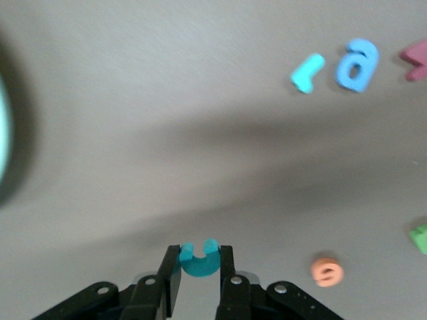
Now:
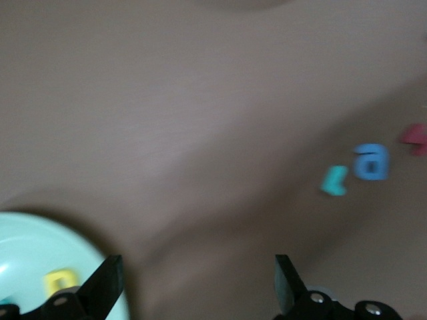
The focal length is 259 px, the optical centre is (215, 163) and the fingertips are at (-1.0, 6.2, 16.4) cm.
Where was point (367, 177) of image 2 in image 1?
[343, 82]
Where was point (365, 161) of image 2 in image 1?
[351, 62]
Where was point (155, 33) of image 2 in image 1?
out of view
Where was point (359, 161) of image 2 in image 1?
[345, 60]
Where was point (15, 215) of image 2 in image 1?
out of view
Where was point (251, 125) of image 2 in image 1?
out of view
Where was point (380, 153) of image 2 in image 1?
[371, 58]
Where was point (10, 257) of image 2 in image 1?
out of view
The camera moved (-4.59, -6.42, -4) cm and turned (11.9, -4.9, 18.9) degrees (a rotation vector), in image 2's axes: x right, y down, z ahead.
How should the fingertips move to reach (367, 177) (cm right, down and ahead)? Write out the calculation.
In image 1: (343, 82)
Lens distortion: small
Without the rotation = (343, 82) rotated by (-11.9, 4.9, -18.9) degrees = (338, 96)
Shift in y = 96 − 177 = -81 px
Pixels from centre = 96 − 163 = -67 px
Depth = (focal length × move down − pixels from centre × move ahead) / shift = (259 × (-6.42) − (-67) × (-4)) / (-81) = (-1662.78 − 268) / (-81) = -1930.78 / (-81) = 23.8 cm
Right of the camera ≈ 14.1 cm
Down from the camera ≈ 1.4 cm
From the fingertips = (right, down, depth) − fingertips = (14.1, 1.4, 23.8) − (-1.0, 6.2, 16.4) = (15.1, -4.8, 7.4) cm
Would closing now pinch that exact spot? no
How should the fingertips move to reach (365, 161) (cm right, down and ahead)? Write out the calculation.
In image 1: (351, 62)
Lens distortion: small
Without the rotation = (351, 62) rotated by (-11.9, 4.9, -18.9) degrees = (338, 76)
Shift in y = 76 − 161 = -85 px
Pixels from centre = 76 − 163 = -87 px
Depth = (focal length × move down − pixels from centre × move ahead) / shift = (259 × (-6.42) − (-87) × (-4)) / (-85) = (-1662.78 − 348) / (-85) = -2010.78 / (-85) = 23.7 cm
Right of the camera ≈ 13.9 cm
Down from the camera ≈ -0.1 cm
From the fingertips = (right, down, depth) − fingertips = (13.9, -0.1, 23.7) − (-1.0, 6.2, 16.4) = (14.9, -6.3, 7.3) cm
Would closing now pinch that exact spot? no
